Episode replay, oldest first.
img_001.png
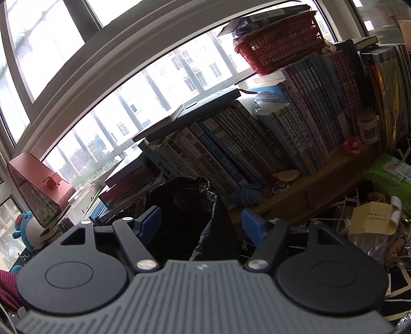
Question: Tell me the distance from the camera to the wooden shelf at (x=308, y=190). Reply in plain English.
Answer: Somewhere near 36.3 cm.

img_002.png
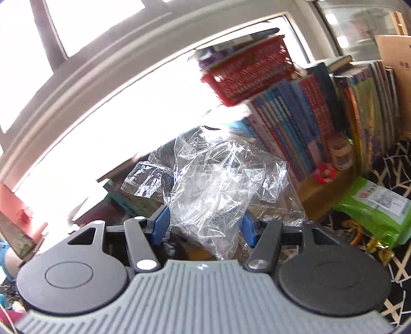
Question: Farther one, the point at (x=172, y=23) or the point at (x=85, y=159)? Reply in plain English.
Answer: The point at (x=85, y=159) is farther.

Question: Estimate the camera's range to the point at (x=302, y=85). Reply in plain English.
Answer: I'd say 33.8 cm.

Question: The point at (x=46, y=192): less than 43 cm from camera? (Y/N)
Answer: N

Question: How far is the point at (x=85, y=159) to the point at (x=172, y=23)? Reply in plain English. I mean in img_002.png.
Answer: Best guess: 49.0 cm.

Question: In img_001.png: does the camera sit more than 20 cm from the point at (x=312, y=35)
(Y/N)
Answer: Y

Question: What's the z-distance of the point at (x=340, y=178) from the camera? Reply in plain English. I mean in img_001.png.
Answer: 36.1 cm from the camera.

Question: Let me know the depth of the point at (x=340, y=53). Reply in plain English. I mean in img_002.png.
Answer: It's roughly 42.2 cm from the lens.

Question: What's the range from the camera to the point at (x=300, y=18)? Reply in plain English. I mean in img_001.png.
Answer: Looks like 27.3 cm.

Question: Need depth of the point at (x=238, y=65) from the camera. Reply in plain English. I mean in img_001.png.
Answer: Close to 53.8 cm.

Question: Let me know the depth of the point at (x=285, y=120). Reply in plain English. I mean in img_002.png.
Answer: It's 35.6 cm away.

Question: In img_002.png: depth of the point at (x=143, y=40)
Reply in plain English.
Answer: I'd estimate 37.4 cm.

